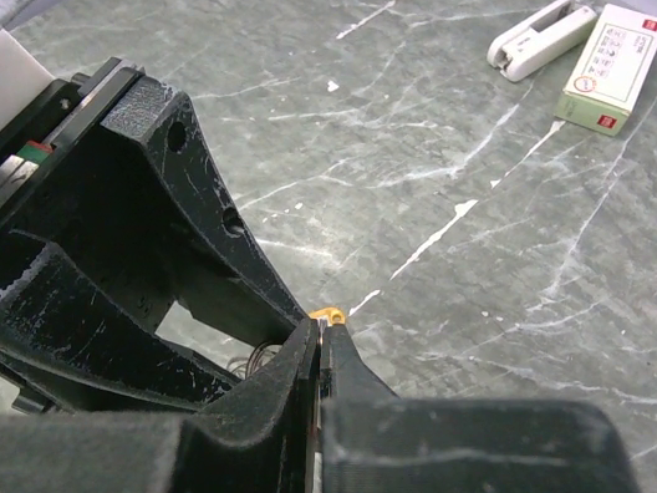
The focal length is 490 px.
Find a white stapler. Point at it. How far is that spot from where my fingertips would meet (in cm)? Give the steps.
Where the fingertips would meet: pixel (332, 327), depth ≈ 14.9 cm
White stapler: pixel (539, 39), depth ≈ 43.6 cm
Ahead = object depth - fingertip depth = 43.6 - 14.9 = 28.7 cm
Right of the fingertips ≈ 18.0 cm
Down from the fingertips ≈ -22.6 cm
Total distance = √(ahead² + right² + down²) = √(28.7² + 18.0² + (-22.6)²) = 40.7 cm
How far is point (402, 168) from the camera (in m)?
0.42
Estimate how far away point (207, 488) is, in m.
0.04
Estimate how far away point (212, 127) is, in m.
0.46
